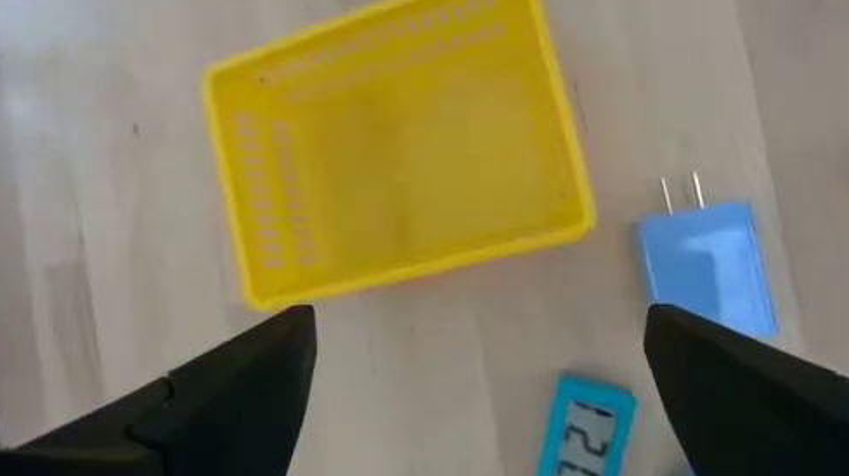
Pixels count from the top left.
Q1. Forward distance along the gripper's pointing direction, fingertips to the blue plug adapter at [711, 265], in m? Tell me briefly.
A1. Looks like 0.113 metres.

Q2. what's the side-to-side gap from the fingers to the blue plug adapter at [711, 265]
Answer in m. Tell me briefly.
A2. 0.100 metres right, roughly.

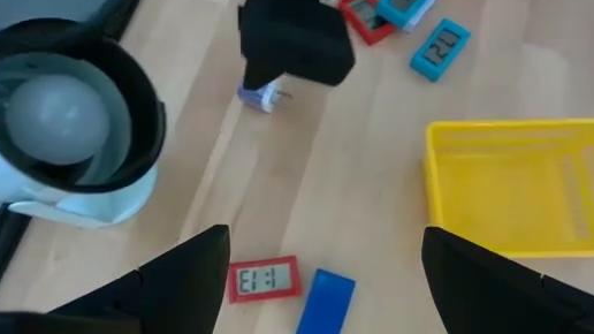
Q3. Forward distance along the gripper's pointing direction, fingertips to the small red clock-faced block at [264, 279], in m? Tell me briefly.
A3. Looks like 0.178 metres.

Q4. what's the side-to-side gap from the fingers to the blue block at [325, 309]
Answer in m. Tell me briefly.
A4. 0.019 metres right, roughly.

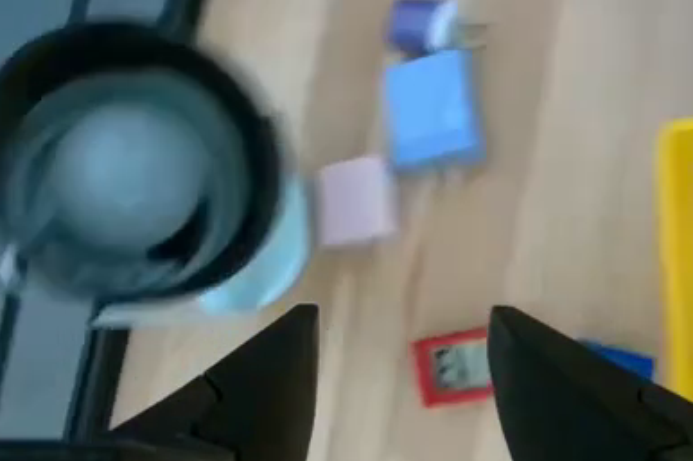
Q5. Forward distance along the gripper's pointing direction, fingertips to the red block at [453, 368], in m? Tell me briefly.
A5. Looks like 0.153 metres.

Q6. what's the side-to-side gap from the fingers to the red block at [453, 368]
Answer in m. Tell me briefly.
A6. 0.042 metres right, roughly.

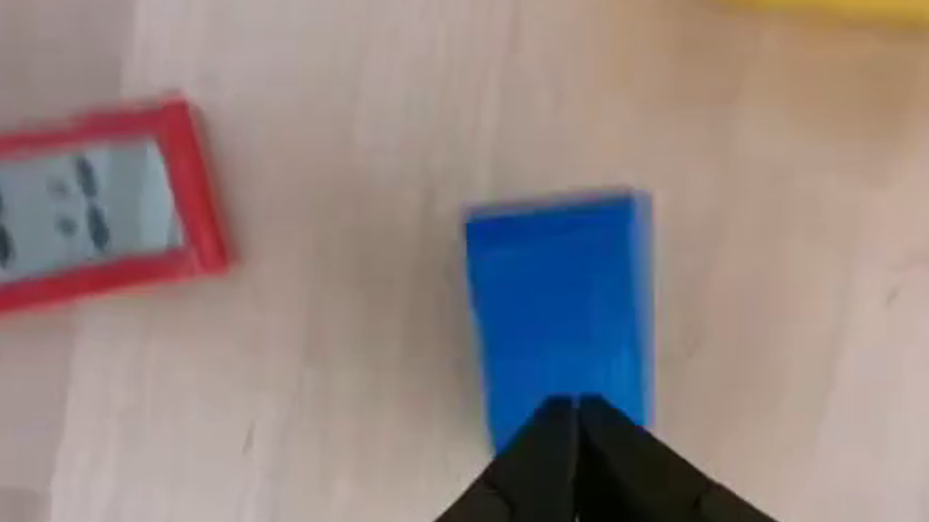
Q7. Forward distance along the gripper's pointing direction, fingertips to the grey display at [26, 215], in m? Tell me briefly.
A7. Looks like 0.029 metres.

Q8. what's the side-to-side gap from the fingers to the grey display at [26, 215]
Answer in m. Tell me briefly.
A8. 0.101 metres left, roughly.

